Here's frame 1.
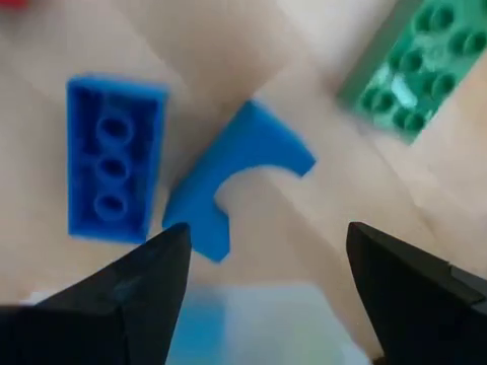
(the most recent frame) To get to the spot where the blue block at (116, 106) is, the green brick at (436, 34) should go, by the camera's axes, 4.5 in left, 1.0 in down and 0.2 in forward.
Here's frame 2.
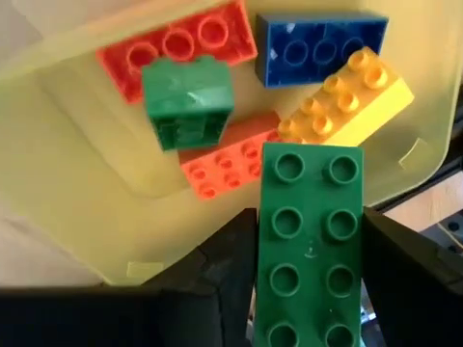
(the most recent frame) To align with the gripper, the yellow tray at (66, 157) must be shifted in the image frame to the right.
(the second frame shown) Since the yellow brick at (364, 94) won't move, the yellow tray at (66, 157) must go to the right in the image to meet it.
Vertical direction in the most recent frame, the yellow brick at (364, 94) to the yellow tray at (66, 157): down.
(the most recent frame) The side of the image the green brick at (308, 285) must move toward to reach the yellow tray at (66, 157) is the left.
